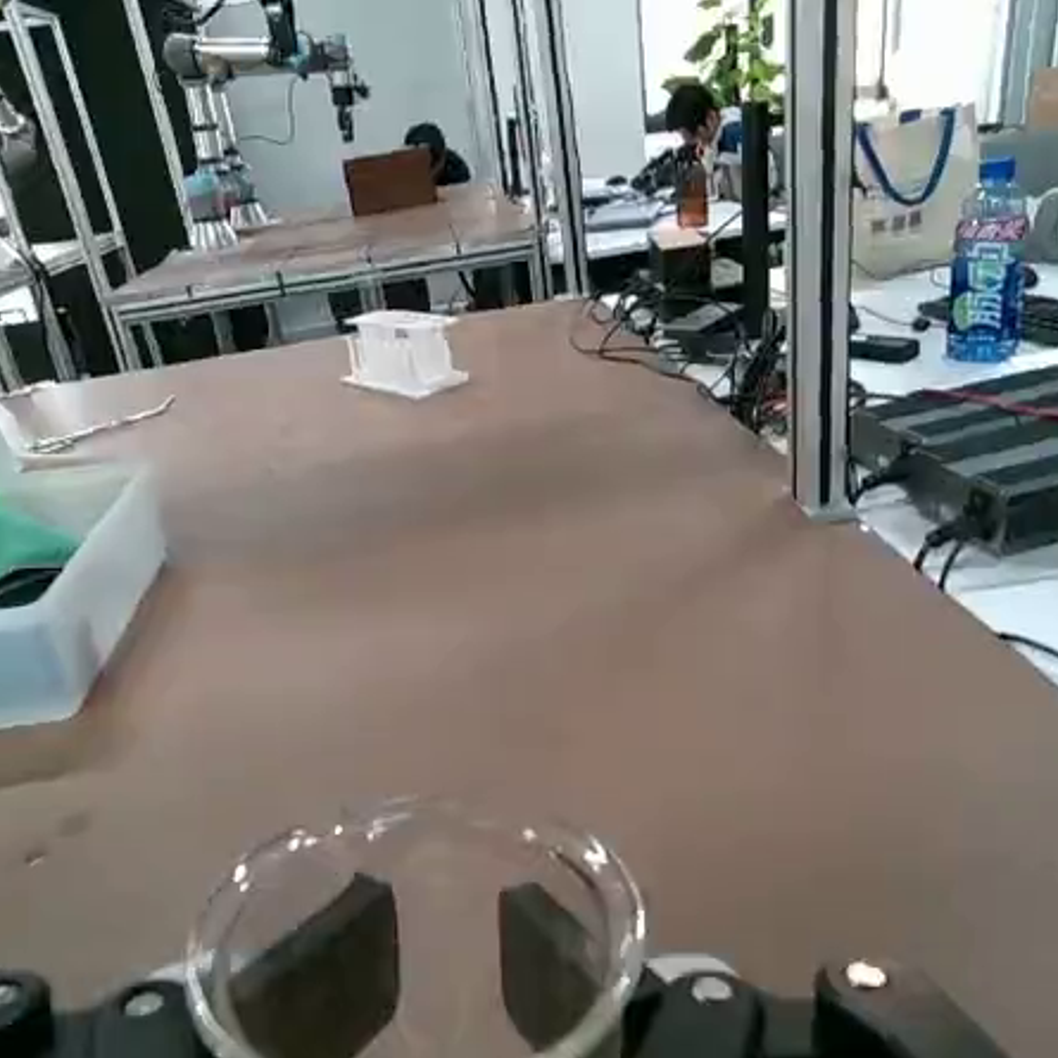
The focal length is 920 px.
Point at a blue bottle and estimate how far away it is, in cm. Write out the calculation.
Position in the image: (994, 212)
Edges: (982, 359), (996, 160)
Apparent span = √((996 − 982)² + (359 − 160)²) = 199 px
Actual span ≈ 23.3 cm
Depth = focal length × actual span ÷ apparent span = 920 × 23.3 ÷ 199 = 107.7 cm
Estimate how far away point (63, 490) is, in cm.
89.0
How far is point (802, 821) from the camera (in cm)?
49.0
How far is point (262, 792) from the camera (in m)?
0.579
